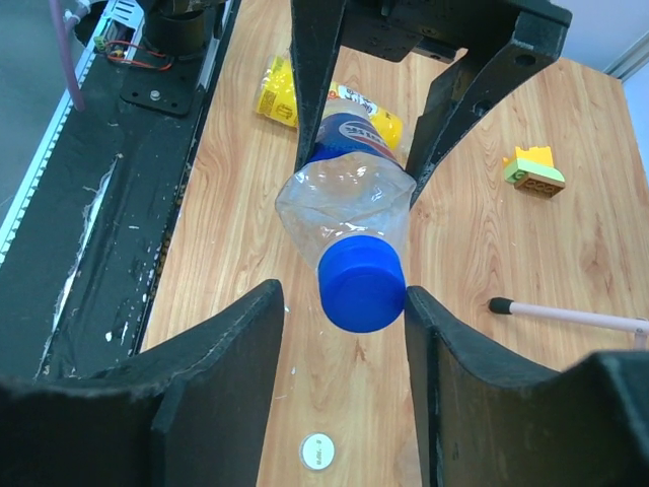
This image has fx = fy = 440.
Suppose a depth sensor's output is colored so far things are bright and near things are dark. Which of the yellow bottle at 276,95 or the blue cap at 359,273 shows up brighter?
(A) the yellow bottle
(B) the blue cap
A
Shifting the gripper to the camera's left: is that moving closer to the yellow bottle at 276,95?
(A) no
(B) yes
B
